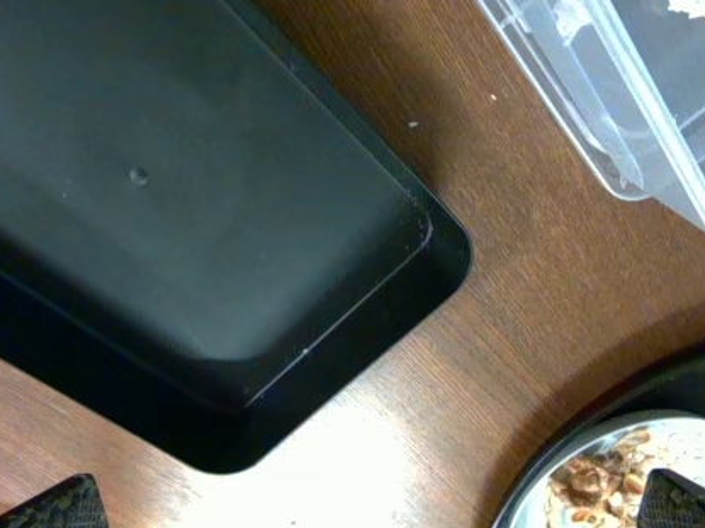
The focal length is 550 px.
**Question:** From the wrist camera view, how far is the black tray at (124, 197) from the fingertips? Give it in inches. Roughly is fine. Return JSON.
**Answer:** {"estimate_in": 9}

